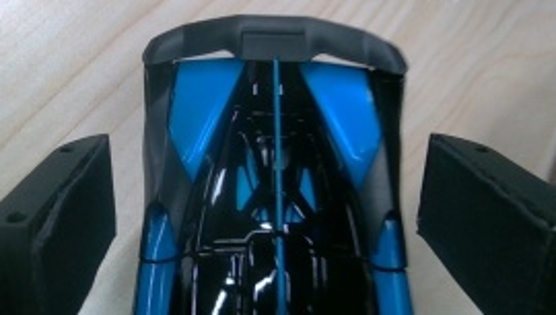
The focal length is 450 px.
Prompt: Could you estimate how far the car seen at (279, 227) is from the camera, in cm?
Response: about 9.6 centimeters

Prompt: What depth does the camera see the spot at pixel (163, 198) at, in cm?
Response: about 10.5 centimeters

Prompt: What is the Euclidean distance between the car seen at (279, 227) and the spot at pixel (254, 241), in cm?
Response: about 0.8 centimeters

Prompt: Estimate how far from the lens the spot at pixel (167, 87) is. Report lengths in cm.
Response: about 11.3 centimeters

